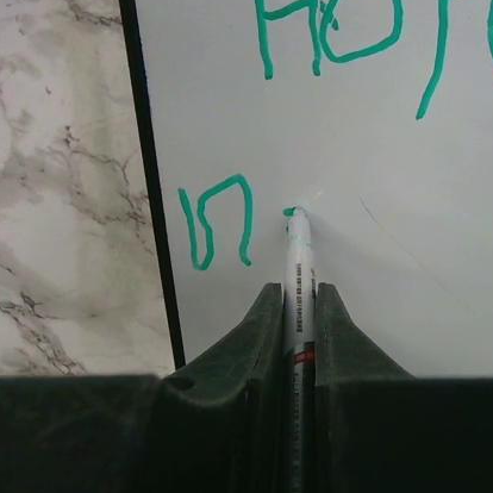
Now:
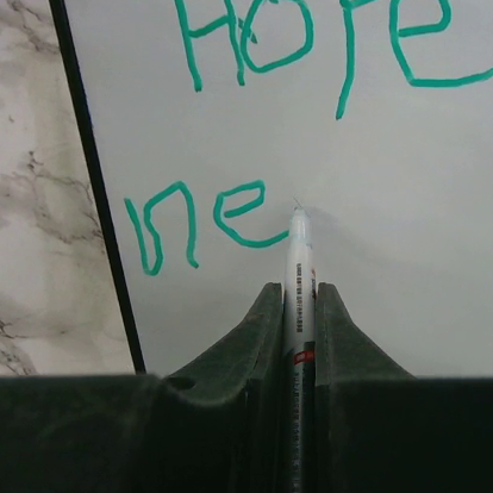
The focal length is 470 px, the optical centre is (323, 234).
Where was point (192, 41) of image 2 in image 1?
[266, 23]
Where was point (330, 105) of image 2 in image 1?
[412, 102]
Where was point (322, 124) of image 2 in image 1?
[400, 122]
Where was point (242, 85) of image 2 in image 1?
[317, 75]
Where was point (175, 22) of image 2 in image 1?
[250, 1]
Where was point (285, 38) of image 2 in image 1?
[370, 26]
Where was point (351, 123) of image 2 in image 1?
[431, 123]
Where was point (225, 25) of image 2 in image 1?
[305, 8]
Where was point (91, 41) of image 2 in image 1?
[155, 17]
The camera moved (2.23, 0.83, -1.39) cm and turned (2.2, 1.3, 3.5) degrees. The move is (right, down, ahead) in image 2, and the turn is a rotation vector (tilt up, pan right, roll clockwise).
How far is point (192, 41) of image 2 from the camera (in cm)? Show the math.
Match in image 1: (266, 23)
Lens distortion: small
Without the rotation = (266, 23) rotated by (-2.2, -1.3, -3.5) degrees = (244, 48)
Parallax in x = 244 − 192 = 52 px
Pixels from centre = 244 − 323 = -79 px
Depth = (focal length × move right − pixels from centre × move ahead) / parallax = (470 × 2.23 − (-79) × (-1.39)) / 52 = (1048.1 − 109.81) / 52 = 938.29 / 52 = 18.0 cm
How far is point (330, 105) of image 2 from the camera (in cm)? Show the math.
Match in image 1: (412, 102)
Lens distortion: small
Without the rotation = (412, 102) rotated by (-2.2, -1.3, -3.5) degrees = (393, 117)
Parallax in x = 393 − 330 = 63 px
Pixels from centre = 393 − 323 = 70 px
Depth = (focal length × move right − pixels from centre × move ahead) / parallax = (470 × 2.23 − 70 × (-1.39)) / 63 = (1048.1 − (-97.3)) / 63 = 1145.4 / 63 = 18.2 cm
